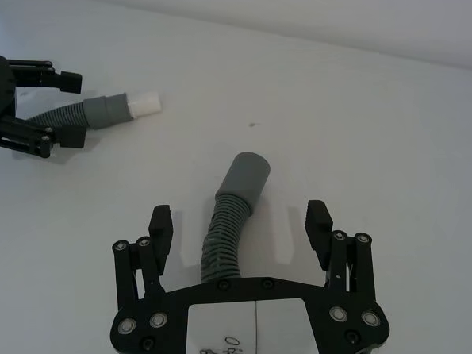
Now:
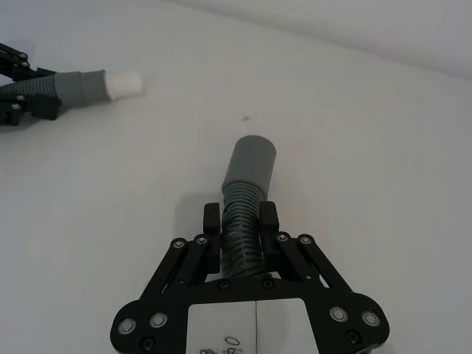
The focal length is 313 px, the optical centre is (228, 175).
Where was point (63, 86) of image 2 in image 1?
[91, 110]
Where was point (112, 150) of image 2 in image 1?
[136, 164]
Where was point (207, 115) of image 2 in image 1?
[218, 126]
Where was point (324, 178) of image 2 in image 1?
[328, 178]
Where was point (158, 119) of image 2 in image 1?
[175, 133]
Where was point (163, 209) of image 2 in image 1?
[183, 214]
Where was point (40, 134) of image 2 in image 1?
[74, 153]
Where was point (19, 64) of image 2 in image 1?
moved
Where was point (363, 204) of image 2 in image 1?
[364, 200]
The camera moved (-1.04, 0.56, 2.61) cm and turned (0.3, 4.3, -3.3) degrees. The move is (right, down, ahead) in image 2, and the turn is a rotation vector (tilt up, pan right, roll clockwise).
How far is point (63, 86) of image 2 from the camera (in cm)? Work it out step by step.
Match in image 1: (91, 110)
Lens distortion: small
Without the rotation = (91, 110) rotated by (-0.3, -4.3, 3.3) degrees = (66, 101)
Shift in y = 101 - 86 = 15 px
Pixels from centre = 101 - 175 = -74 px
Depth = (focal length * move down - pixels from centre * move ahead) / shift = (313 * 0.56 - (-74) * 2.61) / 15 = (175.28 - (-193.14)) / 15 = 368.42 / 15 = 24.6 cm
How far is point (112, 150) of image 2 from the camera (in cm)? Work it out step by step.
Match in image 1: (136, 164)
Lens distortion: small
Without the rotation = (136, 164) rotated by (-0.3, -4.3, 3.3) degrees = (111, 159)
Shift in y = 159 - 150 = 9 px, too small to triangulate
Estimated depth ≈ 24.1 cm
